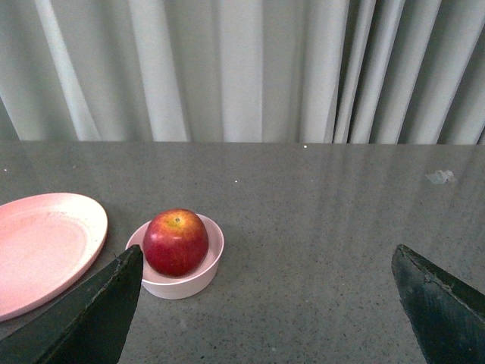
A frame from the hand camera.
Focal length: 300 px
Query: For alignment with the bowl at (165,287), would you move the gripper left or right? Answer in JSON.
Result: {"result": "left"}
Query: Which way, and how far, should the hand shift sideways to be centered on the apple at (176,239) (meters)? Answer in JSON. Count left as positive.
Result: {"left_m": 0.084}
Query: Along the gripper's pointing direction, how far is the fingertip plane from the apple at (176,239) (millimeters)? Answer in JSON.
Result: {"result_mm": 188}
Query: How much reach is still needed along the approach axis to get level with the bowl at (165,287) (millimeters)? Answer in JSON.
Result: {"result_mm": 161}
